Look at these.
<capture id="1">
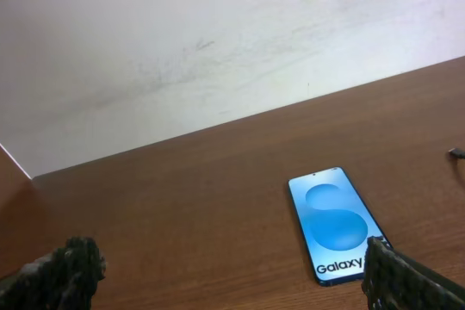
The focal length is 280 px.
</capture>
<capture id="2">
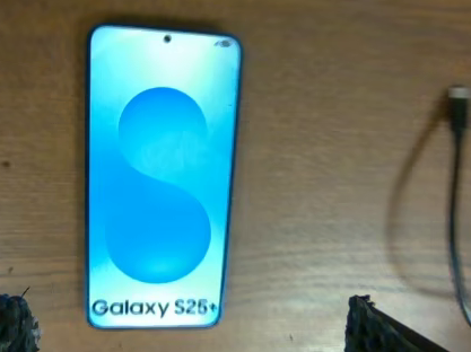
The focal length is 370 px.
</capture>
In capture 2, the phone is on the left.
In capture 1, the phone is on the right.
